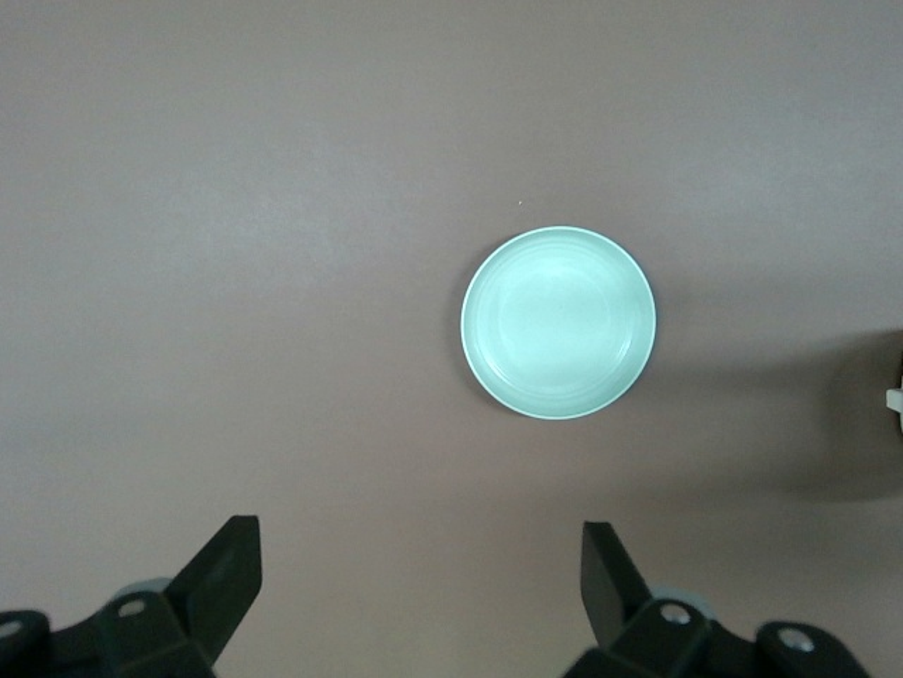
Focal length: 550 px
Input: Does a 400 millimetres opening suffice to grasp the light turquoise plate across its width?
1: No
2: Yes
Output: 2
